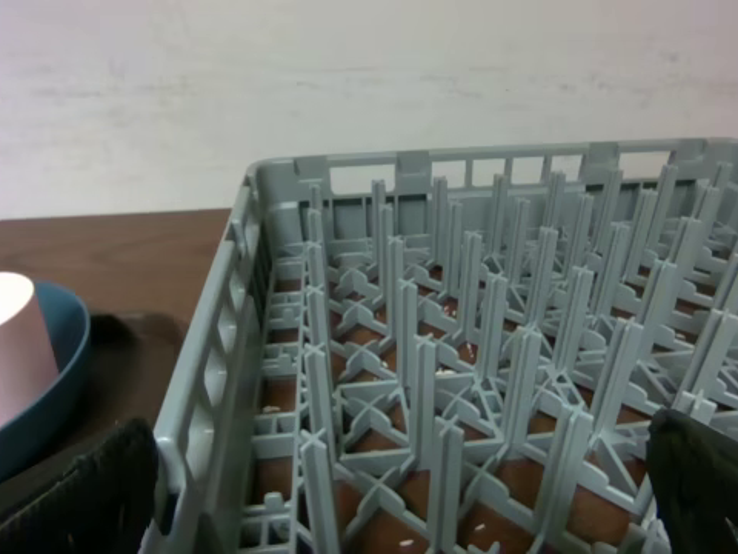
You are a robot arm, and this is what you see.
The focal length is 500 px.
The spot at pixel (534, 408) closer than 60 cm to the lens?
Yes.
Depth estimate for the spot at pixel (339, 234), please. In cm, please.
The spot at pixel (339, 234) sits about 48.0 cm away.
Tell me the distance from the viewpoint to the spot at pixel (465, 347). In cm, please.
It's roughly 35.7 cm from the lens.
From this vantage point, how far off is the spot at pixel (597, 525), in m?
I'd say 0.244 m.
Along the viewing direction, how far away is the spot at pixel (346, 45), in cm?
I'd say 51.5 cm.
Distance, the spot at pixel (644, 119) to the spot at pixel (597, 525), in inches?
19.4 in or so.
